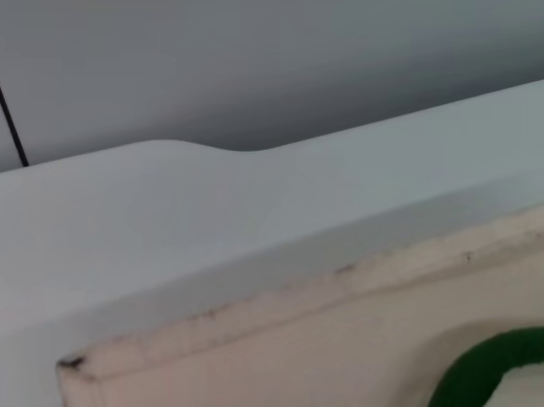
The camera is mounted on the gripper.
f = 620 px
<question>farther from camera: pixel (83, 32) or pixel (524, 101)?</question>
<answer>Farther: pixel (524, 101)</answer>
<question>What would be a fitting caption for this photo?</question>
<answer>A close-up of a worn, pale pinkish corner beside a smooth white edge, with a bit of green peeking in.</answer>
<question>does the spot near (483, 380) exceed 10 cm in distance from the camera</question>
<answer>yes</answer>
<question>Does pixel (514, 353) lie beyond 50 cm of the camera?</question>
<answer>no</answer>
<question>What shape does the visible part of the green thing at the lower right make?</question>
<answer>A curved arc</answer>
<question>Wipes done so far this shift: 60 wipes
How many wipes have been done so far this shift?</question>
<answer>60 wipes</answer>
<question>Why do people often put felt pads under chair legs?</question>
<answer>They keep the chair from scratching the floor and make it quieter to move.</answer>
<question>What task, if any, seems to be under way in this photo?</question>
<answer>No clear task can be made out from this close-up view.</answer>
